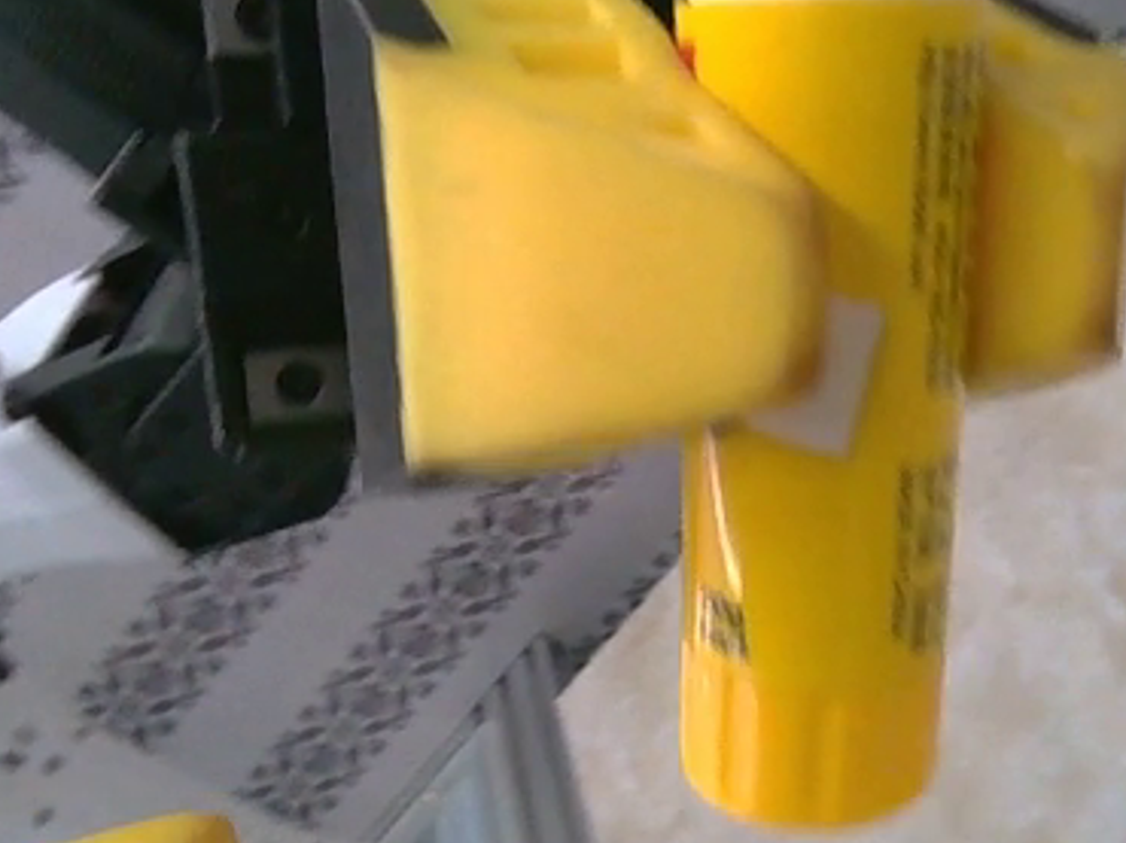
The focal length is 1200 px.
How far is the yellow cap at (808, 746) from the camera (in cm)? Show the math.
Real size ≈ 2.3 cm
Opposite edges: (681, 734), (936, 759)
Size in pixels = √((936 − 681)² + (759 − 734)²) = 256 px
Depth = focal length × real size ÷ size in pixels = 1200 × 2.3 ÷ 256 = 10.8 cm
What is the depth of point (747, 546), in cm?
10.1
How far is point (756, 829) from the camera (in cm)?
58.5
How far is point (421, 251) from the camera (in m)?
0.093
